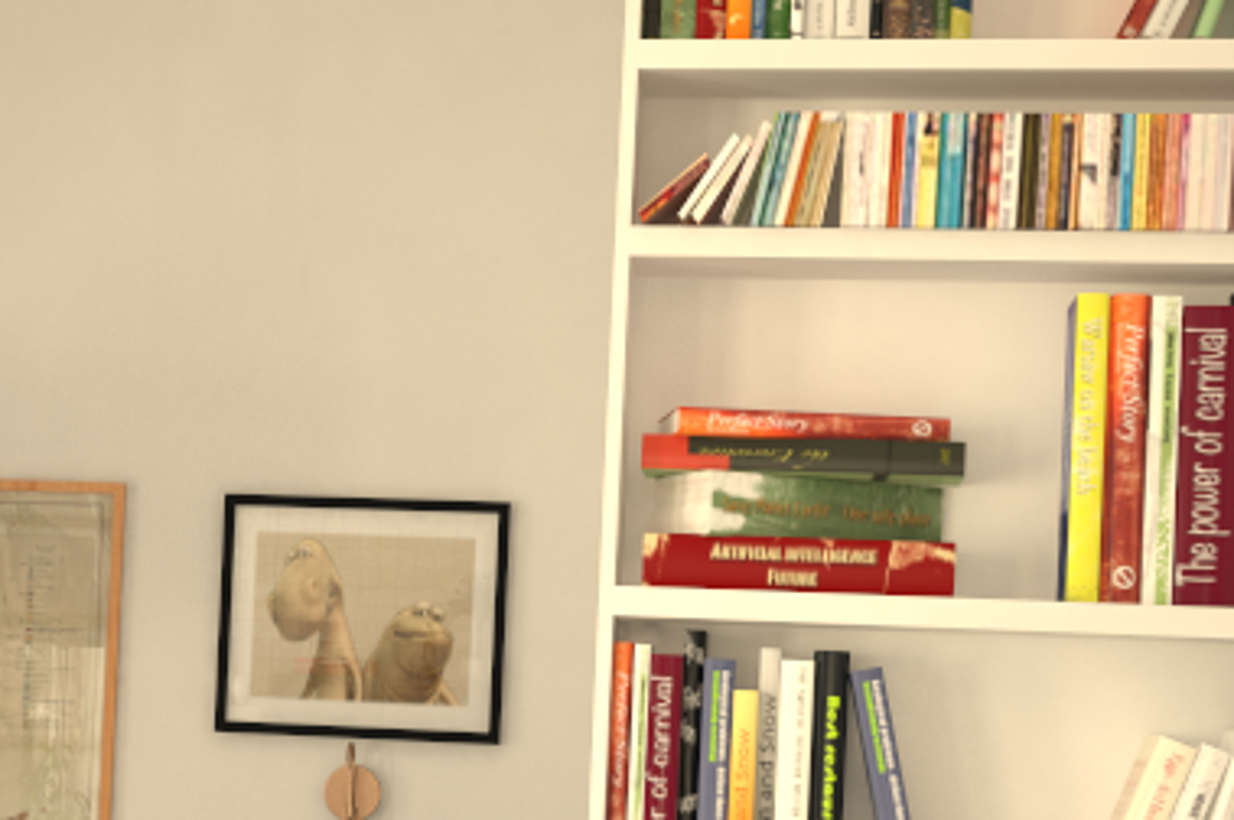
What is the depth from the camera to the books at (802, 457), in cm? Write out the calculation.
Opposite edges: (641, 451), (964, 464)
True span parallel to the image plane ≈ 33.0 cm
Span in pixels = √((964 − 641)² + (464 − 451)²) = 323 px
Focal length ≈ 2890 px
Distance = focal length × true span / span in pixels = 2890 × 33.0 / 323 = 295.3 cm
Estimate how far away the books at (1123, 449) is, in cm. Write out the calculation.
Opposite edges: (1131, 294), (1119, 602)
True span parallel to the image plane ≈ 30.8 cm
Span in pixels = √((1131 − 1119)² + (602 − 294)²) = 308 px
Distance = focal length × true span / span in pixels = 2890 × 30.8 / 308 = 289.0 cm
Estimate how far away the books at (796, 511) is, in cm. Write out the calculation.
Opposite edges: (662, 500), (943, 511)
True span parallel to the image plane ≈ 28.6 cm
Span in pixels = √((943 − 662)² + (511 − 500)²) = 281 px
Distance = focal length × true span / span in pixels = 2890 × 28.6 / 281 = 294.1 cm
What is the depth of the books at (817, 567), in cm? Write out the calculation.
Opposite edges: (643, 560), (954, 569)
True span parallel to the image plane ≈ 31.6 cm
Span in pixels = √((954 − 643)² + (569 − 560)²) = 311 px
Distance = focal length × true span / span in pixels = 2890 × 31.6 / 311 = 293.6 cm
